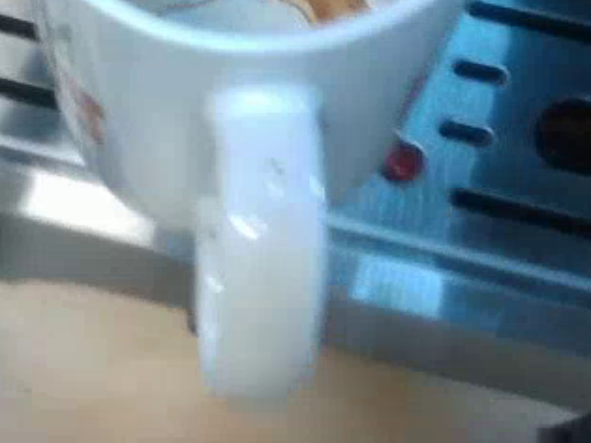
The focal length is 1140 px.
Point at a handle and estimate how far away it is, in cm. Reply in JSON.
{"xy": [261, 229], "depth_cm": 17.3}
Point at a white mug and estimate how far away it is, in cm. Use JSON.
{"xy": [272, 74], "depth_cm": 17.4}
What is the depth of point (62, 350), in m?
0.310
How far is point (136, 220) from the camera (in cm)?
26.3
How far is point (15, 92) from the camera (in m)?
0.275
